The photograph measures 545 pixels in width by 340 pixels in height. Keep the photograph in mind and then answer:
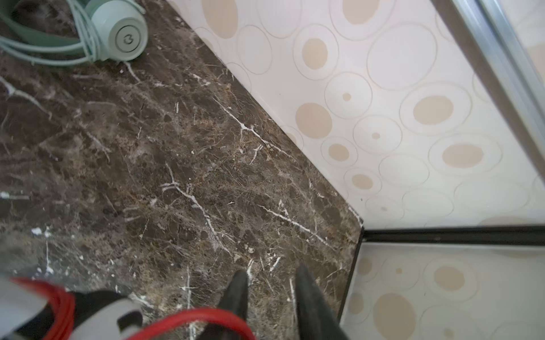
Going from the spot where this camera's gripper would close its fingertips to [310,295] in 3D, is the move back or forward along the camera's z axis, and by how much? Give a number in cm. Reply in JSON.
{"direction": "back", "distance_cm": 2.3}

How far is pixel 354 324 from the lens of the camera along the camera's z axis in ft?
1.75

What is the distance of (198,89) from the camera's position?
472 millimetres

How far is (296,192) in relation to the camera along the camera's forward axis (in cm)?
54.4

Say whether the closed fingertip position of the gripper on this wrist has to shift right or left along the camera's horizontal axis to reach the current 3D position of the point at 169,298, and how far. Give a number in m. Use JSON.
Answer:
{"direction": "left", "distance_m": 0.179}

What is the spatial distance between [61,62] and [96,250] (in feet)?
1.00

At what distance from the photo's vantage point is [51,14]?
35.8cm

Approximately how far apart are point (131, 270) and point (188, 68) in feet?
1.38

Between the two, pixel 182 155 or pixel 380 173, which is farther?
pixel 380 173

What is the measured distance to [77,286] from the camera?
11.21 inches

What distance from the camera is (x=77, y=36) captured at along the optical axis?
14.61 inches

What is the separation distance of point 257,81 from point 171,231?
402 mm

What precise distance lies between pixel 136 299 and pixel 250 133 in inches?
15.38

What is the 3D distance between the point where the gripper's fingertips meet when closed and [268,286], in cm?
39.4

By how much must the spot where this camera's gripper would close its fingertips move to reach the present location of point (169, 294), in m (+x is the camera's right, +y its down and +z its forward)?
(-0.181, 0.160, 0.243)

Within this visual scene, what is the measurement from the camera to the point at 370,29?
1.087 feet

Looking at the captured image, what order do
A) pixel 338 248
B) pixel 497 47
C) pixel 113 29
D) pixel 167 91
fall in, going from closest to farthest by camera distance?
pixel 497 47 < pixel 113 29 < pixel 167 91 < pixel 338 248

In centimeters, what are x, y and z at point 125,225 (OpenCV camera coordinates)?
(-25.5, 9.4, 33.1)

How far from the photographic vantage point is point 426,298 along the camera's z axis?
458 mm

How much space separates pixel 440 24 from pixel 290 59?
261mm

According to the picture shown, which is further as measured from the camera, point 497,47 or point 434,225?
point 434,225

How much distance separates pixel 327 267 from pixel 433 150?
1.216 ft

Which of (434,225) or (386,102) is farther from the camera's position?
(434,225)

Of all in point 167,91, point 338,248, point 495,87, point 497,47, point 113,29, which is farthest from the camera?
point 338,248

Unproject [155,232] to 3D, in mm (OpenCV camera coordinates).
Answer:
(-215, 112, 351)

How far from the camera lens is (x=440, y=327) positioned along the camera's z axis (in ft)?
1.34

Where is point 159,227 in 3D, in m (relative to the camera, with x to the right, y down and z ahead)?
(-0.210, 0.105, 0.356)
